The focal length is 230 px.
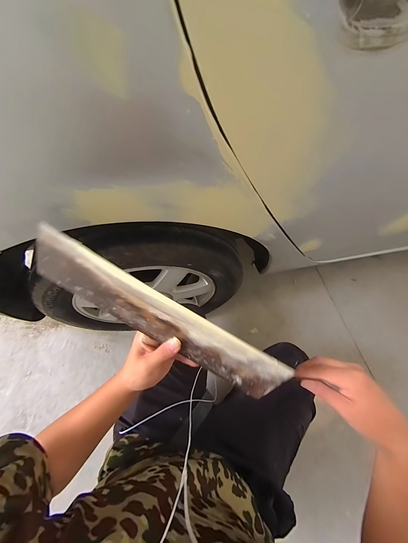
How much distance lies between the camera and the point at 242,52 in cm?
20.6

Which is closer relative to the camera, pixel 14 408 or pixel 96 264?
pixel 96 264

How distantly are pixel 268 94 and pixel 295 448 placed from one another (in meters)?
0.692

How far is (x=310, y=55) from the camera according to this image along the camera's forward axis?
8.58 inches

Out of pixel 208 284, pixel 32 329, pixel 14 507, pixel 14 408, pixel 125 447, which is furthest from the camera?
pixel 32 329

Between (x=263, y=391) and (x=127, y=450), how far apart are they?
330 millimetres

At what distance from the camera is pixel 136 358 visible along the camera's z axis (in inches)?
13.22

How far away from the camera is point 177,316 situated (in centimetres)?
29.8

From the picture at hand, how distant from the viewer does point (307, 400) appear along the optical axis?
57.1 centimetres

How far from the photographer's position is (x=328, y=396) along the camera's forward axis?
32.9 cm

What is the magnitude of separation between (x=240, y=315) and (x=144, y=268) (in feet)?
1.778

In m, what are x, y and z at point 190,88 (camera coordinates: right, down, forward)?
(-0.013, -0.173, 0.217)

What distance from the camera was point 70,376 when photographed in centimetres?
87.6

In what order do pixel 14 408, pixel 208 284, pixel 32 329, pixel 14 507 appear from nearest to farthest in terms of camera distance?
pixel 14 507 < pixel 208 284 < pixel 14 408 < pixel 32 329

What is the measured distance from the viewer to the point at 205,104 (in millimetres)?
231

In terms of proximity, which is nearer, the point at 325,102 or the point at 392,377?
the point at 325,102

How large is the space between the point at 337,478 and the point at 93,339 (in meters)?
0.984

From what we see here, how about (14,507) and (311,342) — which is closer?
(14,507)

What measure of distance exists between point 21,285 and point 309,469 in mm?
1086

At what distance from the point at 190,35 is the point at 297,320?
38.03 inches

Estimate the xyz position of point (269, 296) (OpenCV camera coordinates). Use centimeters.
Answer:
(27.9, 10.8, 97.7)

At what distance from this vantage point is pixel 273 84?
0.233 metres

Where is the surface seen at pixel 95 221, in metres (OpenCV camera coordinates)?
(-0.154, -0.071, 0.326)
